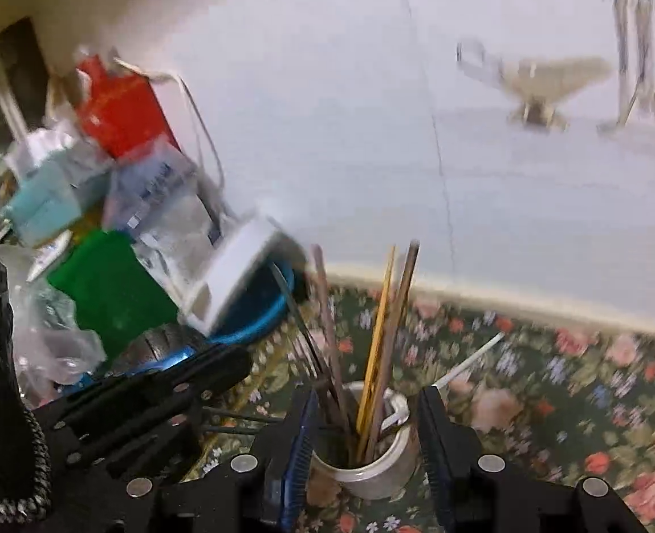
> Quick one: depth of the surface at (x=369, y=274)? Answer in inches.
Around 19.6in.
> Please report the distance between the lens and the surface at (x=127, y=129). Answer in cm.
Around 46.3cm.
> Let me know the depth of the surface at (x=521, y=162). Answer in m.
Around 0.283m.
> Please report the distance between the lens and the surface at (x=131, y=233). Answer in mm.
Around 397mm.
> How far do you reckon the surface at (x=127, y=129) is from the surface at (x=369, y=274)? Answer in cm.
Around 44.4cm.
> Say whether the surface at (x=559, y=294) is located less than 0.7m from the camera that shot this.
Yes.
